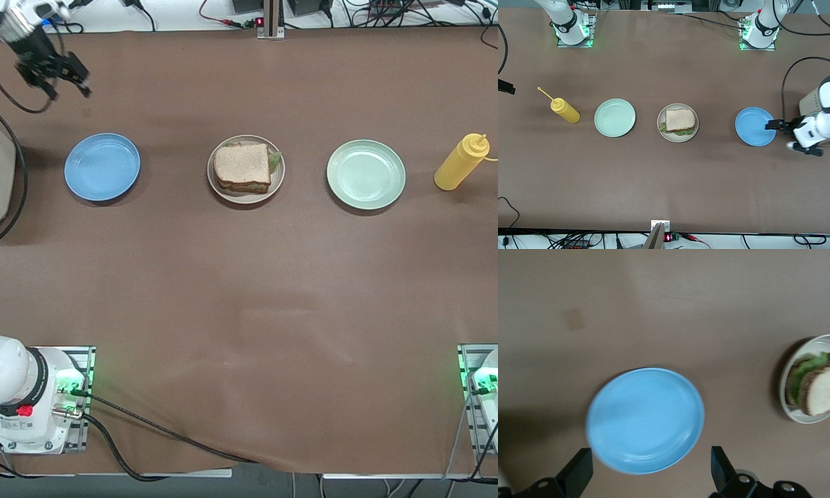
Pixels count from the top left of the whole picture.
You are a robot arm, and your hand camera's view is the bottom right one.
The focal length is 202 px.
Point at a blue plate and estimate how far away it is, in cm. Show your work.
Pixel: (645, 420)
Opposite edges: (586, 421), (704, 421)
Size in the image = 704 - 586 = 118 px
True size ≈ 20.8 cm
Depth = focal length * true size / size in the image = 202 * 20.8 / 118 = 35.6 cm
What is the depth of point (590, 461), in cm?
14.9
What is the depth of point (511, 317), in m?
0.277
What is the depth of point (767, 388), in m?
0.426
